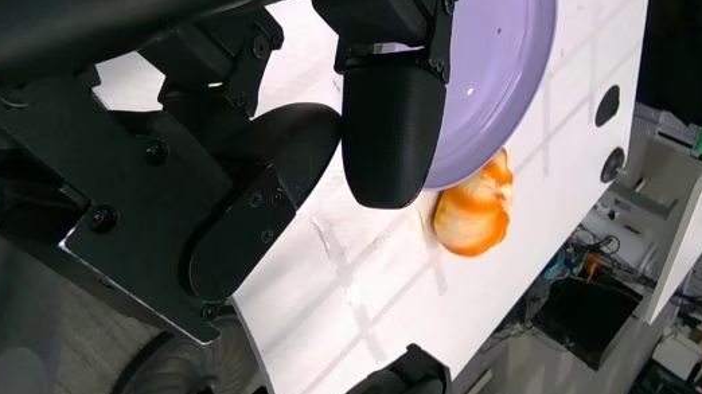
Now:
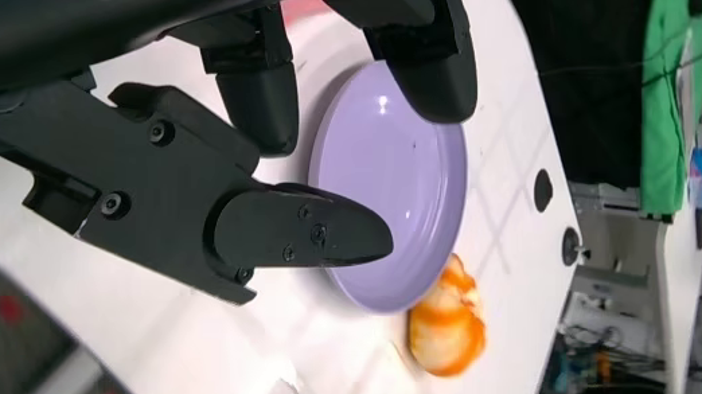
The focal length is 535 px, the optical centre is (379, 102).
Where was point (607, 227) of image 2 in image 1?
[645, 148]
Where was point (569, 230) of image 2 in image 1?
[618, 150]
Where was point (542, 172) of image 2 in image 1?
[614, 88]
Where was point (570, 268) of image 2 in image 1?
[605, 184]
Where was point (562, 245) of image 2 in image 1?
[606, 162]
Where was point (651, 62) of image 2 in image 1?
out of view
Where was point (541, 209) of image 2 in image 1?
[599, 123]
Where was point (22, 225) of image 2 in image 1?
hidden
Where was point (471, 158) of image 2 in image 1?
[550, 57]
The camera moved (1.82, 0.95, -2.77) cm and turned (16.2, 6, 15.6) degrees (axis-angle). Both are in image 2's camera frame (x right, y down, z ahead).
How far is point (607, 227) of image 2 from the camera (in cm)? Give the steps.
Same point in image 1: (645, 148)
Lens distortion: small
Without the rotation = (645, 148) rotated by (-16.2, -6, -15.6) degrees = (612, 232)
Shift in x = 612 - 607 = 5 px, too small to triangulate
Depth by eye ≈ 309.2 cm
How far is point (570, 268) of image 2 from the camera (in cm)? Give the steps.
Same point in image 1: (605, 184)
Lens distortion: small
Without the rotation = (605, 184) rotated by (-16.2, -6, -15.6) degrees = (590, 280)
Shift in x = 590 - 570 = 20 px
Pixels from centre = 590 - 379 = 211 px
Depth = (focal length · move right - pixels from centre · move ahead) / shift = (535 · 1.82 - 211 · (-2.77)) / 20 = (973.7 - (-584.47)) / 20 = 1558.17 / 20 = 77.9 cm
